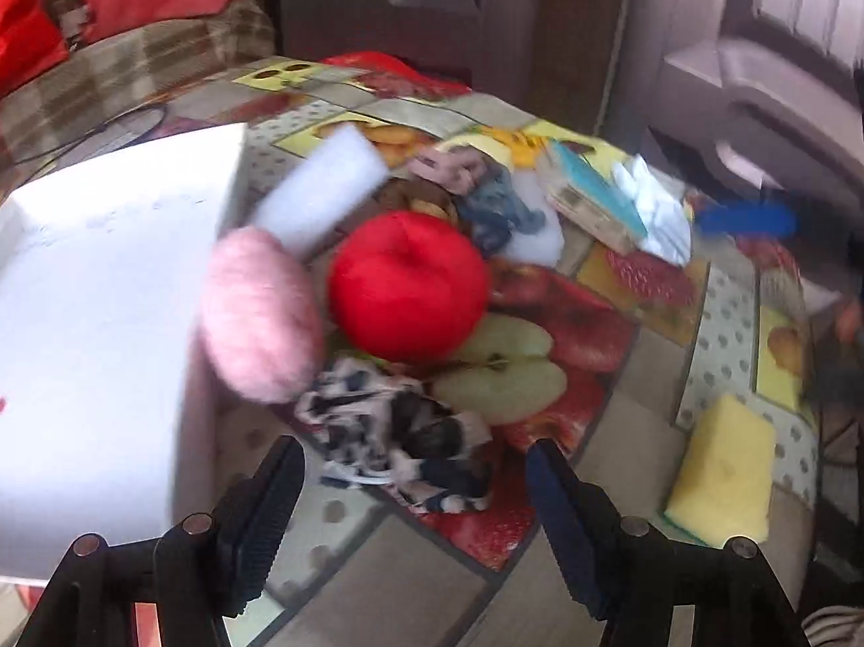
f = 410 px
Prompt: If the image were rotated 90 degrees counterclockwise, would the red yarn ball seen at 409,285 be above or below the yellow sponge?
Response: Below

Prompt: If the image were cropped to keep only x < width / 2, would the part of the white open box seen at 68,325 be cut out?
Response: No

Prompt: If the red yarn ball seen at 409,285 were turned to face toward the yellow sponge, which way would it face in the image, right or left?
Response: Right

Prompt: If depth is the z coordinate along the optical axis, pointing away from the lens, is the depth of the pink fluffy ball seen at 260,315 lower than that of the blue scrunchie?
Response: Yes

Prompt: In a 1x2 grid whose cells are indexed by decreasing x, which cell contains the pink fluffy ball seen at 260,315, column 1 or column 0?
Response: Column 1

